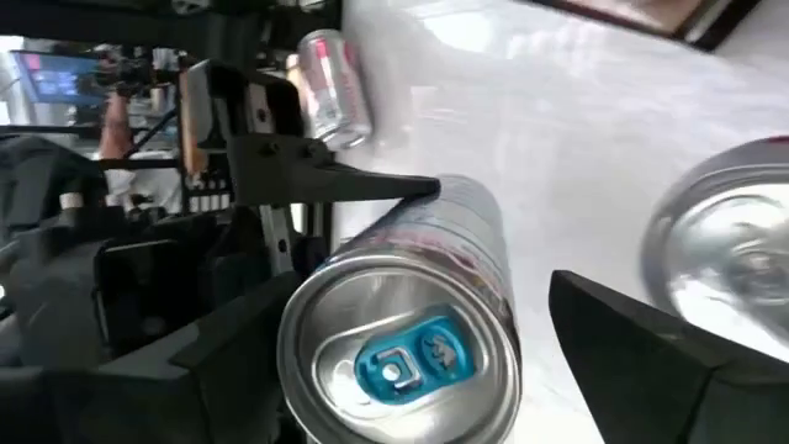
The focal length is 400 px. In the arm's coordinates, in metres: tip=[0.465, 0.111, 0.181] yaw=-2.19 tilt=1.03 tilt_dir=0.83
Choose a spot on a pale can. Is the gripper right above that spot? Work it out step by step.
Pale can: at (333, 85)
Where the gripper would land: (712, 211)
Offset right in the picture ≈ -0.328 m
Offset up in the picture ≈ 0.077 m
Picture right, in the arm's axes = (cos(yaw), sin(yaw)) = (cos(-2.19), sin(-2.19)) = (-0.580, -0.814)
Picture up, in the arm's axes = (-sin(yaw), cos(yaw)) = (0.814, -0.580)
Move = offset right × picture right + offset up × picture up = -0.328 × (-0.580, -0.814) + 0.077 × (0.814, -0.580) = (0.253, 0.222) m
New position = tip + move = (0.465, 0.111) + (0.253, 0.222) = (0.718, 0.333) m
Distance to move = √(0.253² + 0.222²) = 0.337 m
Lined up (within 0.02 m)? 0.337 ≥ 0.02, so no
